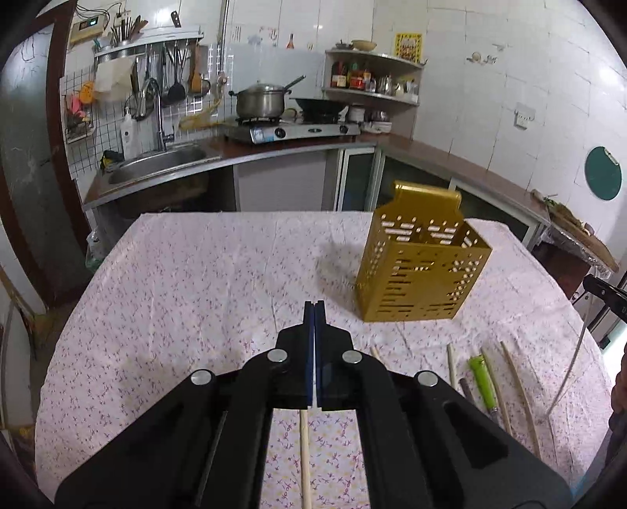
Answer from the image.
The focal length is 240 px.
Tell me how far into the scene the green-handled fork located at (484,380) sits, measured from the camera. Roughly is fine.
22 cm
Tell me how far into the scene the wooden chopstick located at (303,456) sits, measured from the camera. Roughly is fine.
17 cm
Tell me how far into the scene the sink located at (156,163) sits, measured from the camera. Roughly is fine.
83 cm
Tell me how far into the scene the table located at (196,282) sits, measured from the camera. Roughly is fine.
33 cm
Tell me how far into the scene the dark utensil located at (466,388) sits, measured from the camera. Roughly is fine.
22 cm
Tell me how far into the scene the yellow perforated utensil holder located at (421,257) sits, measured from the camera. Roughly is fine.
25 cm
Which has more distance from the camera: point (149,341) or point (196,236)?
Point (196,236)
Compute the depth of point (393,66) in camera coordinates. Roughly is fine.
142 cm
